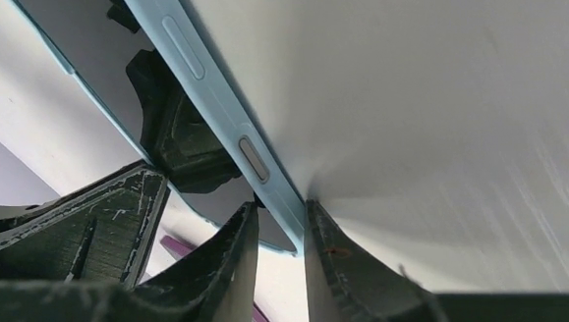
the spot at (125, 189) depth estimate (centimetres): 18.3
Euclidean the spot at (190, 155)–the spot at (268, 29) (centimetres): 8.2
distance from camera to the spot at (22, 219) (centimetres): 20.7
camera range to the spot at (1, 271) (centimetres): 18.1
dist the spot at (327, 95) to the spot at (125, 189) (centimetres): 11.9
